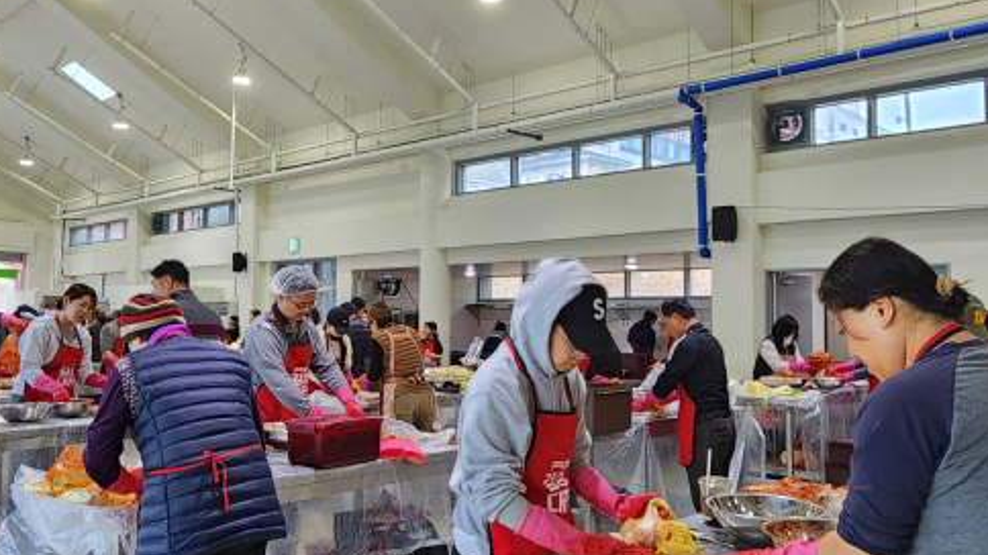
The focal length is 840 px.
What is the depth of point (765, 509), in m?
2.559
